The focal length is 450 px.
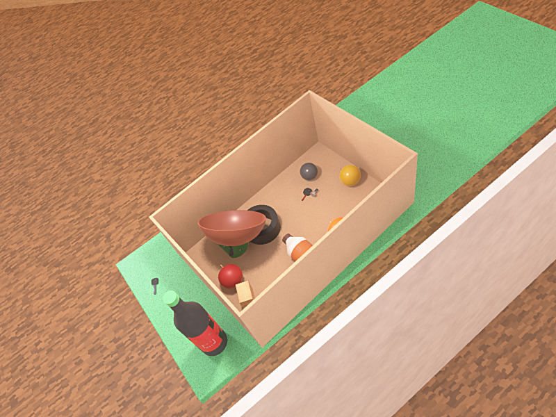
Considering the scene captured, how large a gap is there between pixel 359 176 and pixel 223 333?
604mm

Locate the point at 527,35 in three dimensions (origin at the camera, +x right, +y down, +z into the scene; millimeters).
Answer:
(893, -620, 1621)

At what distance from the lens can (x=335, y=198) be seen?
1.389 metres

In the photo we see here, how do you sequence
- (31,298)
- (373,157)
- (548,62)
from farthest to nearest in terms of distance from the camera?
(31,298)
(548,62)
(373,157)

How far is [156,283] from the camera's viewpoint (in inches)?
53.07

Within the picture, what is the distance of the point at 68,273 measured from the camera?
2464mm

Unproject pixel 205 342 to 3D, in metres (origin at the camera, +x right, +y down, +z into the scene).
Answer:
(-0.177, 0.326, 1.106)

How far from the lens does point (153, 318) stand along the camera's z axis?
1.287 m

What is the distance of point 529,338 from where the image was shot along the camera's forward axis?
181.9 centimetres

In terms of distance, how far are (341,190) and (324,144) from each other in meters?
0.195

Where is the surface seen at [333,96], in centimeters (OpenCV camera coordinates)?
(34.7, -69.3, 281.6)

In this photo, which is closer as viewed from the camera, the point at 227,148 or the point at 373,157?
the point at 373,157

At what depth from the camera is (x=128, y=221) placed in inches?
101.76

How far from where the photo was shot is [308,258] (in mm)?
1067

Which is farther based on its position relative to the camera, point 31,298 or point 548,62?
point 31,298

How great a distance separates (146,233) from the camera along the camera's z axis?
250.9 cm

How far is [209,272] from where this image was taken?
133.1 centimetres

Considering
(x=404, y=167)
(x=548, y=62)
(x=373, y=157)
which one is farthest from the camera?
(x=548, y=62)

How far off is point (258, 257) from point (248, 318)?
31.3cm

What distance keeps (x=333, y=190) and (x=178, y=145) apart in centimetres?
168.4

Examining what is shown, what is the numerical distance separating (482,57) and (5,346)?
2.523 meters

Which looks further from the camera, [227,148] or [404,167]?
[227,148]

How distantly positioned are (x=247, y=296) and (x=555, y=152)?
2.572ft
